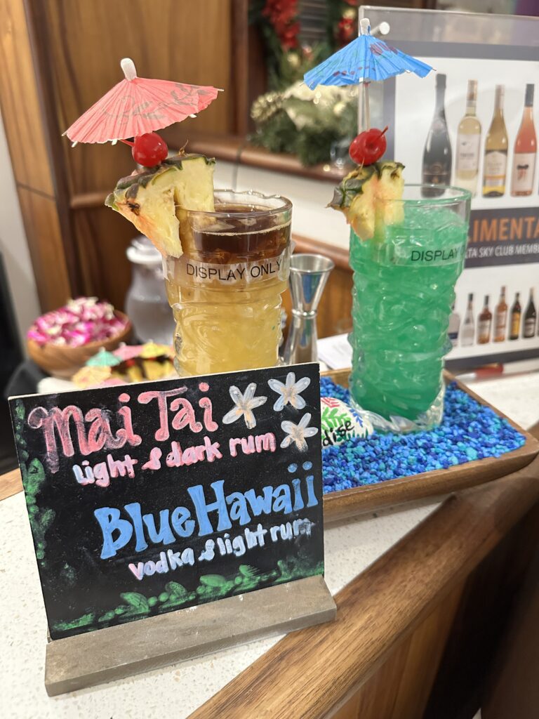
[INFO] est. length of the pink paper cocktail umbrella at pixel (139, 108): 87mm
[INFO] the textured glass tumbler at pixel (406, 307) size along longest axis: 170mm
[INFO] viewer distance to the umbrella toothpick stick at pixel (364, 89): 503mm
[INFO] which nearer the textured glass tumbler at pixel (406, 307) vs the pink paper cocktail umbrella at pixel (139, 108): the pink paper cocktail umbrella
